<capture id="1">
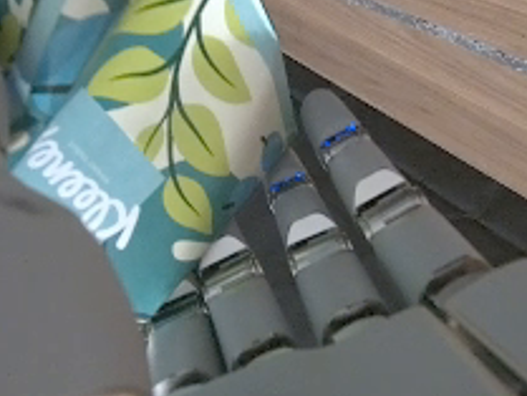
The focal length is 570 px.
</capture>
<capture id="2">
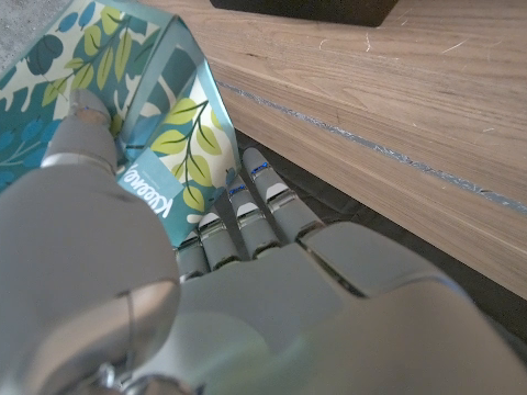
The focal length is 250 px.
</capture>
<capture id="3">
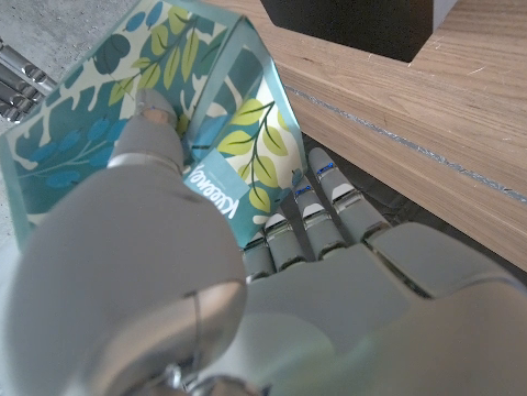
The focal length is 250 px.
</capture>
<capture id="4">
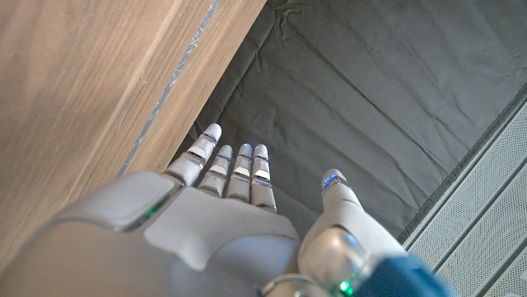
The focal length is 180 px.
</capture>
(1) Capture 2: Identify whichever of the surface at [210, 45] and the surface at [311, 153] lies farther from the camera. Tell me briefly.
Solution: The surface at [311, 153] is further.
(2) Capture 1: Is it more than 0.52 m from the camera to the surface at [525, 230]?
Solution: Yes
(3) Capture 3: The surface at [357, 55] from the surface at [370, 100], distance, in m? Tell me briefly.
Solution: ~0.079 m
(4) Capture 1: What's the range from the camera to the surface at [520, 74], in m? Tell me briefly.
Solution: Roughly 0.425 m.
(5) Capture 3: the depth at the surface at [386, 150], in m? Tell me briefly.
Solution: Roughly 0.465 m.
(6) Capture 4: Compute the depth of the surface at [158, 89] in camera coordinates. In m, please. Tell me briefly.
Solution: Roughly 0.266 m from the viewpoint.
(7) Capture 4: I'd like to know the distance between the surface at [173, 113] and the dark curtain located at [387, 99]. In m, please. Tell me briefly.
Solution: Just about 0.609 m.
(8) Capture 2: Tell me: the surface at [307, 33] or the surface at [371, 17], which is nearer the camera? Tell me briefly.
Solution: It's the surface at [371, 17].
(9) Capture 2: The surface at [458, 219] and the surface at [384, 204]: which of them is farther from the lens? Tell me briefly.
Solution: I'd go with the surface at [384, 204].
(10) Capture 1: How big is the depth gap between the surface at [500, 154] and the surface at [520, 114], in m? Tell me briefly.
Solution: The surface at [500, 154] sits 0.097 m further back.
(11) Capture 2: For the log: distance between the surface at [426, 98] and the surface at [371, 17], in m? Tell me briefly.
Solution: ~0.091 m
